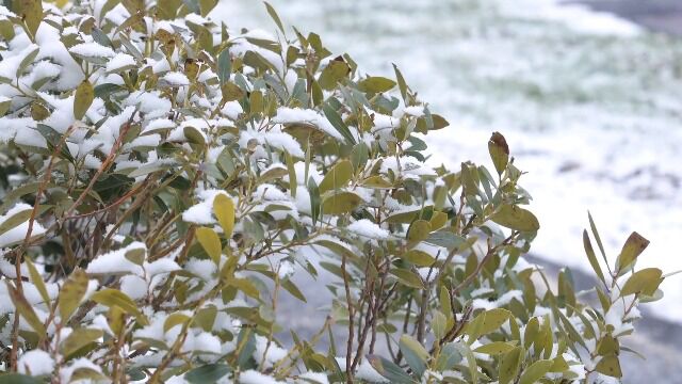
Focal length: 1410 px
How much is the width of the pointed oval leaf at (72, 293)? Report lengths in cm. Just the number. 2.0
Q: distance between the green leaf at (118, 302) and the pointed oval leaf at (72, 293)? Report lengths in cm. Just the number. 5.4
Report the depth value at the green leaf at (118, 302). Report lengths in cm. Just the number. 123.2
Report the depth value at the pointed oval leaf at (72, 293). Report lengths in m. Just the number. 1.190
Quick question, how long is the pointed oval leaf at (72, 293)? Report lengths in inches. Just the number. 1.9
